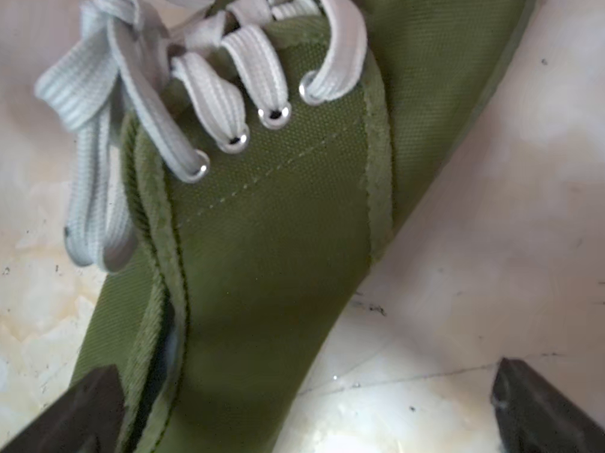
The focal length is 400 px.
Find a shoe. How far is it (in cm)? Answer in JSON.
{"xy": [236, 217], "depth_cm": 10.4}
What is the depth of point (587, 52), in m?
0.134
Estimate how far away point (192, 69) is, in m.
0.099
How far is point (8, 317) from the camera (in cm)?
22.0
